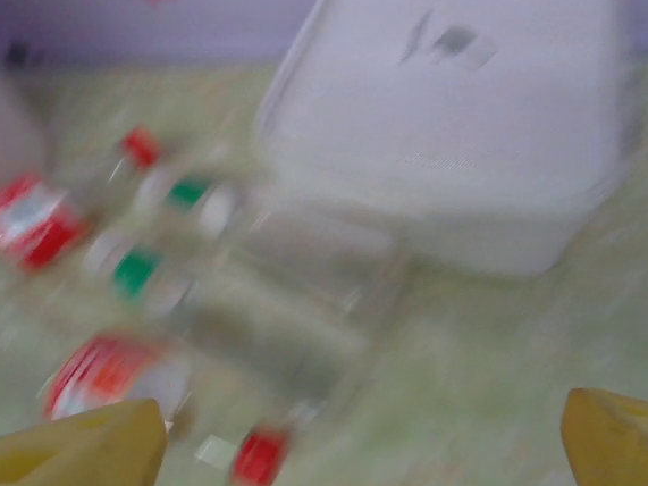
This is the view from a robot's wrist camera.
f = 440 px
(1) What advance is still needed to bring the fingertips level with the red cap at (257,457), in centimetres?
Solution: The red cap at (257,457) lies ahead of the gripper tips, along the gripper axis, by 9.0 cm.
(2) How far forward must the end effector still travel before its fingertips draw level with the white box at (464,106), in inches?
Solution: Counting only the direction the gripper points, the white box at (464,106) is ahead of the jaw tips by 8.5 in.
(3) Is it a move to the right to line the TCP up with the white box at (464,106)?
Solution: Yep.
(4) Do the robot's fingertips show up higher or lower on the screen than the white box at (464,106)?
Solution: In the picture, the robot's fingertips appear lower than the white box at (464,106).
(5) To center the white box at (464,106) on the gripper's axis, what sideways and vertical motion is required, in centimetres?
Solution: To line the gripper up with the white box at (464,106) in its own frame, it should move 6.7 cm to the right and 3.4 cm up.
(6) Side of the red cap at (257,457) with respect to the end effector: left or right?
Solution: With the gripper as reference, the red cap at (257,457) sits to the left.
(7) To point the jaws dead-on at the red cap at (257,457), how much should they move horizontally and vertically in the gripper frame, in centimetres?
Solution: To center the red cap at (257,457) on the tool axis, the gripper moves 5.2 cm to the left and 12.3 cm down.
